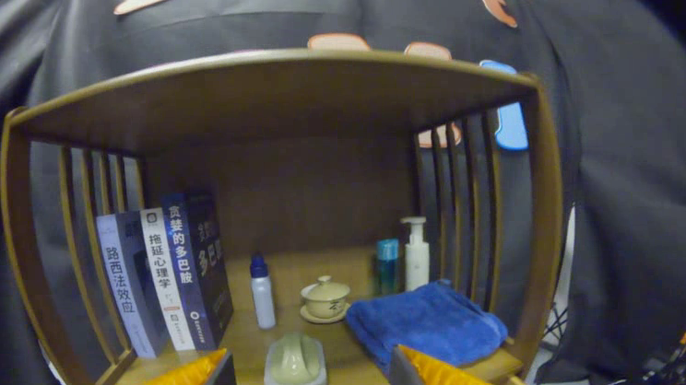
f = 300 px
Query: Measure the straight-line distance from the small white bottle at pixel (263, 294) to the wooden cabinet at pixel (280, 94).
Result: about 33.4 centimeters
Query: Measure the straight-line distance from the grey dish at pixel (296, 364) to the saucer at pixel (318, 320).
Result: about 17.2 centimeters
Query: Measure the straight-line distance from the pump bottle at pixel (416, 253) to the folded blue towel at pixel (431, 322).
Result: about 18.5 centimeters
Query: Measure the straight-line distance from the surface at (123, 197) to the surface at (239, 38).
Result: about 41.9 centimeters
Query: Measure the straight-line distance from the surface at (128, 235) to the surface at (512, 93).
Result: about 52.9 centimeters
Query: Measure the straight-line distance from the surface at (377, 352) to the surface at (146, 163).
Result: about 53.4 centimeters
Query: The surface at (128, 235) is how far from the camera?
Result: about 33.8 centimeters
